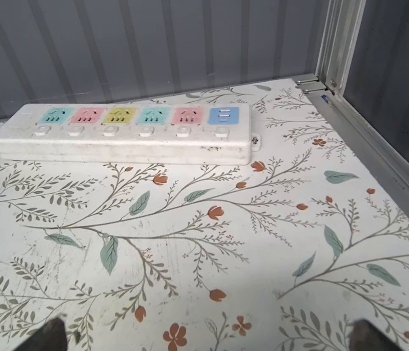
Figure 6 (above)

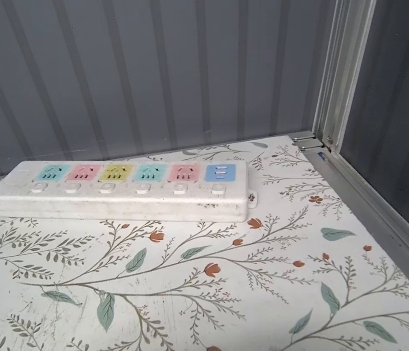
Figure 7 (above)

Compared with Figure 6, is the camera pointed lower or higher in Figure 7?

higher

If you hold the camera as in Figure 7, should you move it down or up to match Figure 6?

down

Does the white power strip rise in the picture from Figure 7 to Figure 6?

yes

